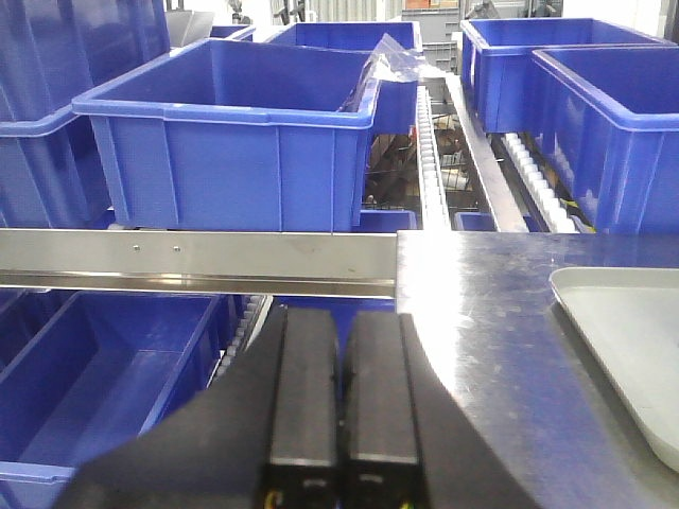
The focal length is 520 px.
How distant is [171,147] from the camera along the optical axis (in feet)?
1.996

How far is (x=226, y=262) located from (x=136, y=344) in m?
0.654

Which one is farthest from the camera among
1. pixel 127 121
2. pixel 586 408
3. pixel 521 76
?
pixel 521 76

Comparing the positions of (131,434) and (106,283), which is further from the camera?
(131,434)

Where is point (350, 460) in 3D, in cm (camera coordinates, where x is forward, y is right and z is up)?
(7.6, 0.3, -3.3)

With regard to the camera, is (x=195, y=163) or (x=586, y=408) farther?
(x=195, y=163)

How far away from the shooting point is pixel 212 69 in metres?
0.987

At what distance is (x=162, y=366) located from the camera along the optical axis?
3.837ft

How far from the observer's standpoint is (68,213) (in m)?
0.681

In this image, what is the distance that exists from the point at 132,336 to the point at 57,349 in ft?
0.531

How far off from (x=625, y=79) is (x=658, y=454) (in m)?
0.825

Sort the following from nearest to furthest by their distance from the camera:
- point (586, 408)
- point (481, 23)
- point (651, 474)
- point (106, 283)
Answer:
point (651, 474)
point (586, 408)
point (106, 283)
point (481, 23)

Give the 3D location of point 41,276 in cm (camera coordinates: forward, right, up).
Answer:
(71.2, -38.1, -5.9)

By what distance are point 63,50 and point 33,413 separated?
706mm

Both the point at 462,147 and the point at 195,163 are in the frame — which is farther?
the point at 462,147

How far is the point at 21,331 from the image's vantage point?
116.6cm

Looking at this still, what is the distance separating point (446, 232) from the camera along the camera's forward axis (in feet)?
2.011

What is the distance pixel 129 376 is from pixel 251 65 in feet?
2.310

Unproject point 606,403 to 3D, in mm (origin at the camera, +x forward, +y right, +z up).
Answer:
(333, 175, -107)

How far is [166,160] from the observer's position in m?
0.617

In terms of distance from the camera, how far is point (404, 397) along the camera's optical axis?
8.8 centimetres

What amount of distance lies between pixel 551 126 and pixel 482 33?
535mm

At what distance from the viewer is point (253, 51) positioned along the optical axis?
0.974 m
